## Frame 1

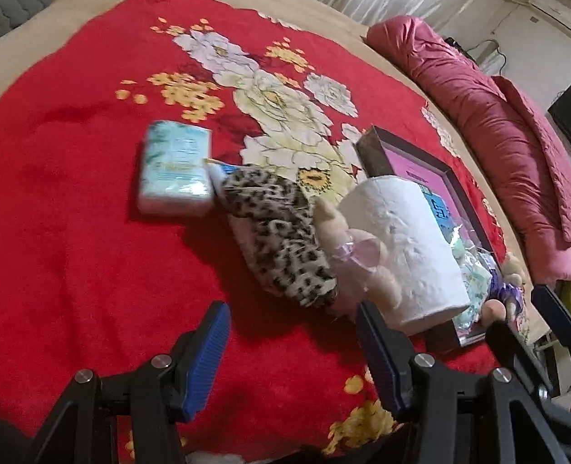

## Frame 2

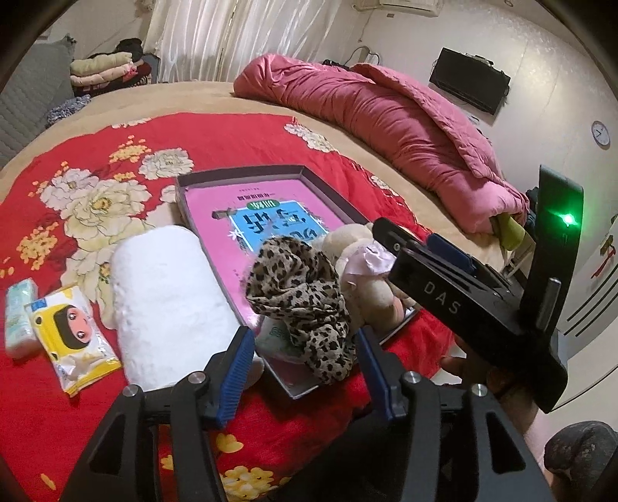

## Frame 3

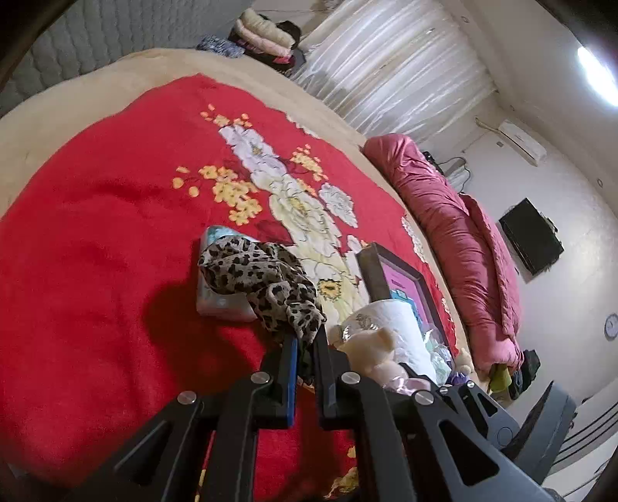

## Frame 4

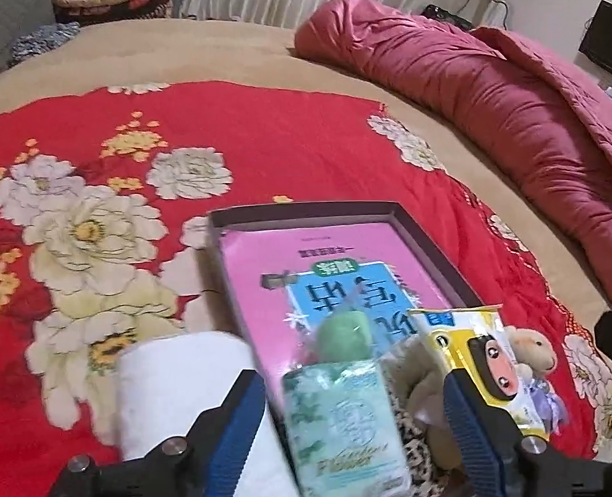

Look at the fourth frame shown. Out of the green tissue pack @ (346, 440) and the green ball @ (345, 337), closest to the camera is the green tissue pack.
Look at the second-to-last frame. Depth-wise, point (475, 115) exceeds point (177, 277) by 205.8 cm.
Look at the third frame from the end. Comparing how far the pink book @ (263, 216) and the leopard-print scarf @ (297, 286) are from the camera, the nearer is the leopard-print scarf.
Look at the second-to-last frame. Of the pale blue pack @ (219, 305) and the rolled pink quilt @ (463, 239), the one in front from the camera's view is the pale blue pack.
